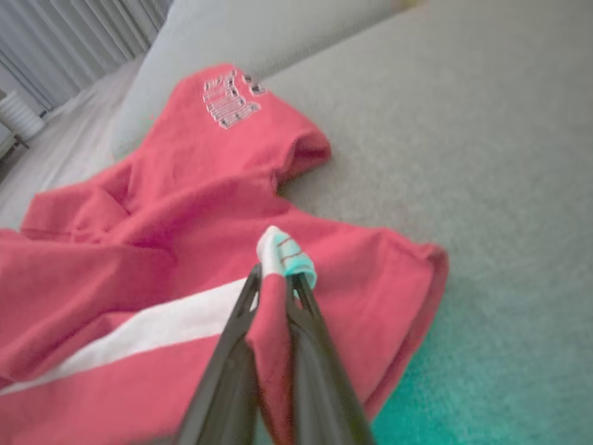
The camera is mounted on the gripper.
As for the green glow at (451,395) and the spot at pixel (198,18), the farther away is the spot at pixel (198,18).
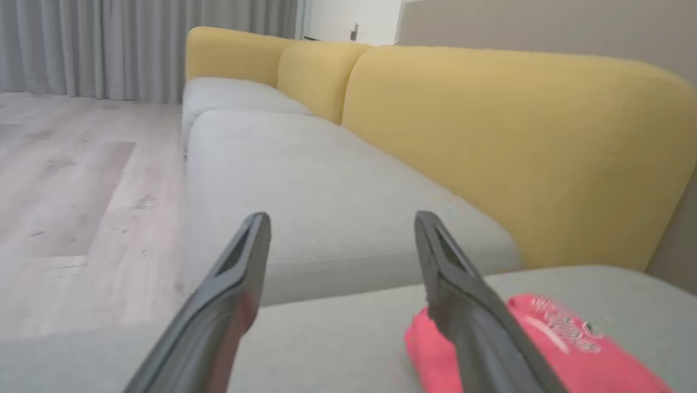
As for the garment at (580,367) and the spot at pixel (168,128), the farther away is the spot at pixel (168,128).
